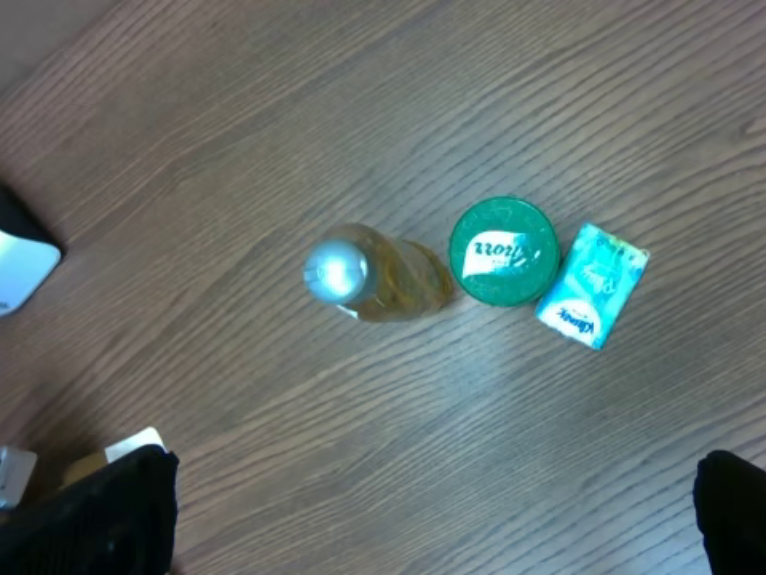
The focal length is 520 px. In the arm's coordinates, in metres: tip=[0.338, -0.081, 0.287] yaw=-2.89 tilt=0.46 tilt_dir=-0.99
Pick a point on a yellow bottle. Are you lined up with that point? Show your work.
Yellow bottle: pixel (374, 273)
Where the gripper would land: (513, 336)
Error right in the image ~ -0.057 m
Error up in the image ~ 0.042 m
Image right, in the arm's axes = (cos(yaw), sin(yaw)) = (cos(-2.89), sin(-2.89)) = (-0.969, -0.249)
Image up, in the arm's axes = (-sin(yaw), cos(yaw)) = (0.249, -0.969)
Move = error right * image right + error up * image up = -0.057 * (-0.969, -0.249) + 0.042 * (0.249, -0.969) = (0.066, -0.027) m
Target = tip + move = (0.338, -0.081) + (0.066, -0.027) = (0.404, -0.108) m
Distance to move = sqrt(0.066**2 + (-0.027)**2) = 0.071 m
Lined up (within 0.02 m)? 0.071 >= 0.02, so no
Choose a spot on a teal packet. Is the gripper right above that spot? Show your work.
Teal packet: pixel (583, 302)
Where the gripper would land: (513, 336)
Error right in the image ~ 0.048 m
Error up in the image ~ 0.026 m
Image right, in the arm's axes = (cos(yaw), sin(yaw)) = (cos(-2.89), sin(-2.89)) = (-0.969, -0.249)
Image up, in the arm's axes = (-sin(yaw), cos(yaw)) = (0.249, -0.969)
Move = error right * image right + error up * image up = 0.048 * (-0.969, -0.249) + 0.026 * (0.249, -0.969) = (-0.040, -0.037) m
Target = tip + move = (0.338, -0.081) + (-0.040, -0.037) = (0.298, -0.118) m
Distance to move = sqrt((-0.040)**2 + (-0.037)**2) = 0.054 m
Lined up (within 0.02 m)? 0.054 >= 0.02, so no
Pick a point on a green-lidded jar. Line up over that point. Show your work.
Green-lidded jar: pixel (505, 246)
Where the gripper would land: (513, 336)
Error right in the image ~ -0.001 m
Error up in the image ~ 0.059 m
Image right, in the arm's axes = (cos(yaw), sin(yaw)) = (cos(-2.89), sin(-2.89)) = (-0.969, -0.249)
Image up, in the arm's axes = (-sin(yaw), cos(yaw)) = (0.249, -0.969)
Move = error right * image right + error up * image up = -0.001 * (-0.969, -0.249) + 0.059 * (0.249, -0.969) = (0.016, -0.057) m
Target = tip + move = (0.338, -0.081) + (0.016, -0.057) = (0.354, -0.138) m
Distance to move = sqrt(0.016**2 + (-0.057)**2) = 0.059 m
Lined up before the move (within 0.02 m)? 0.059 >= 0.02, so no
